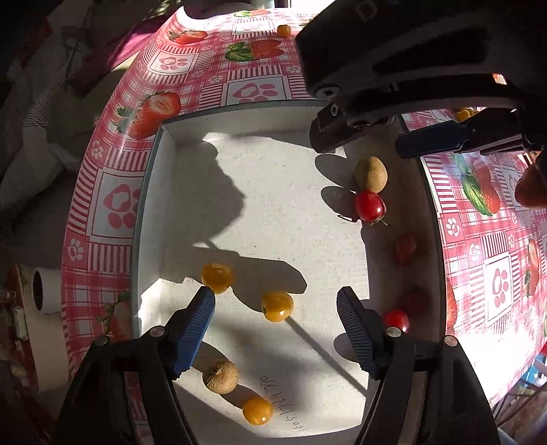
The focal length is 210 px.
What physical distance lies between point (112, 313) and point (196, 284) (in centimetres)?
8.9

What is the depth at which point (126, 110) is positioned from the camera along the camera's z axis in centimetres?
16.8

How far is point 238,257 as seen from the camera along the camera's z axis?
15.1 cm

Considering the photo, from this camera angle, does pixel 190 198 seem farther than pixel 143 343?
Yes

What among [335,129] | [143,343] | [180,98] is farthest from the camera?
[180,98]

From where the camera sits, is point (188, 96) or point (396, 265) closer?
point (396, 265)

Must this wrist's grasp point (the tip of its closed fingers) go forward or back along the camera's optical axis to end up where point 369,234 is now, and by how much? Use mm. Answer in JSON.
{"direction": "forward", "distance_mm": 19}

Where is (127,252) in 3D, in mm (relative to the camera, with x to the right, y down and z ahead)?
(-132, 17, 154)

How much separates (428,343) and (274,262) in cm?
11.0

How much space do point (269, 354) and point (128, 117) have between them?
0.277 meters

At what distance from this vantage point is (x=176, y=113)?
19.7 centimetres

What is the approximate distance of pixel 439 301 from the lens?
0.353 feet

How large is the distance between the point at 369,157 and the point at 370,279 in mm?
92

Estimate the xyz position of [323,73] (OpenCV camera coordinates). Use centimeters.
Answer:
(1.2, -3.9, 3.9)

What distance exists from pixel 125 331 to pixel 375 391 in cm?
21.3

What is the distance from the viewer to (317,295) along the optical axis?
14.1 centimetres

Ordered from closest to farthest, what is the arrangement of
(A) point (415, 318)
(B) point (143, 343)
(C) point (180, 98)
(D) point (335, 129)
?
(B) point (143, 343) → (D) point (335, 129) → (A) point (415, 318) → (C) point (180, 98)

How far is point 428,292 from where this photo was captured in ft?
0.396

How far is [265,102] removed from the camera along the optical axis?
14.6 centimetres

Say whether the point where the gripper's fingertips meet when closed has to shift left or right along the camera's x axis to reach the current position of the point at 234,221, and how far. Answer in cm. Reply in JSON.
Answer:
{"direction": "left", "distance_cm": 3.1}

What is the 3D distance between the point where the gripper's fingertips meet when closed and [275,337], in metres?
0.038

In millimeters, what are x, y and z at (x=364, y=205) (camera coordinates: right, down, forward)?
(62, -20, 138)

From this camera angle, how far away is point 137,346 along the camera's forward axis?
0.063 m

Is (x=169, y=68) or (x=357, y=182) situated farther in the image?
(x=169, y=68)

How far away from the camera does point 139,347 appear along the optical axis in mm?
62

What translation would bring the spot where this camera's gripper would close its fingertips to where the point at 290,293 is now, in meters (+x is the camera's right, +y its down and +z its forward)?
(0.011, 0.007, 0.012)

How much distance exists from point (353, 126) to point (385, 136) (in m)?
0.125
